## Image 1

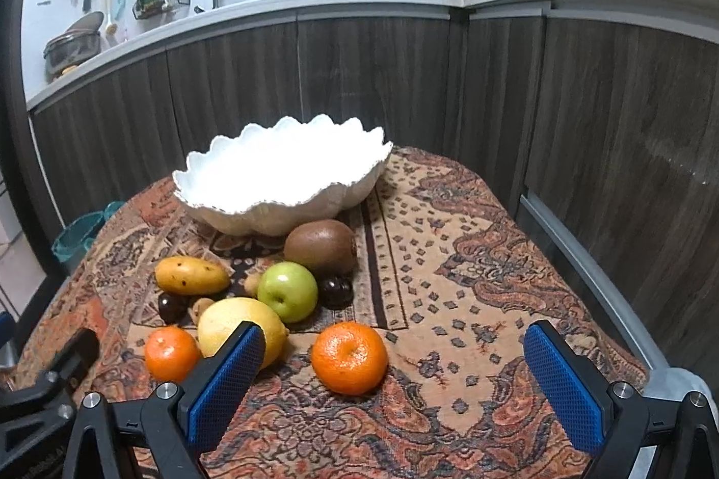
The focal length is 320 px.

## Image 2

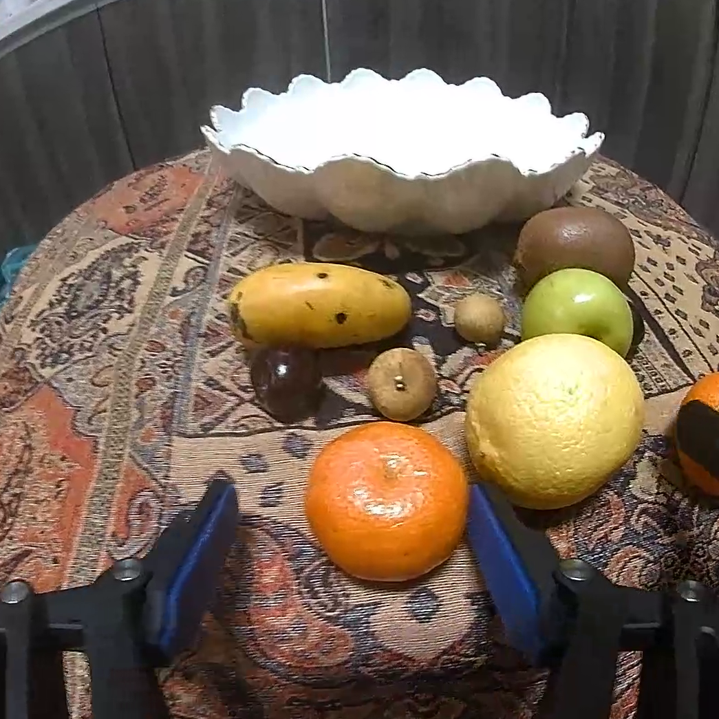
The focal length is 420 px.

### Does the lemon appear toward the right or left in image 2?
right

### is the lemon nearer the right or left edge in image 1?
left

